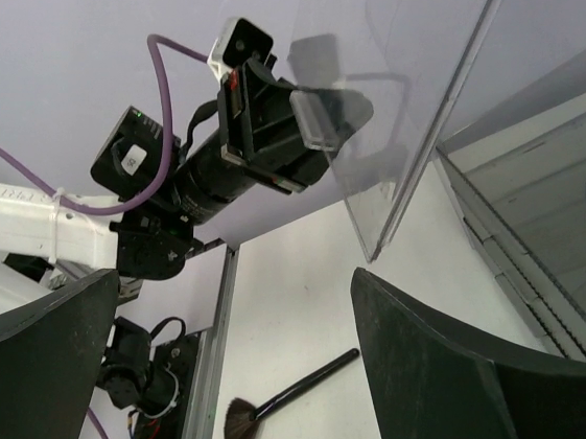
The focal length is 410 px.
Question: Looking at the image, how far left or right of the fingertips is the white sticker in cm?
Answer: 9.3 left

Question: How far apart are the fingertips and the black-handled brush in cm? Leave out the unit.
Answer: 39.5

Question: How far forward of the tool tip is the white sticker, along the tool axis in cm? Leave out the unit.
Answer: 19.0

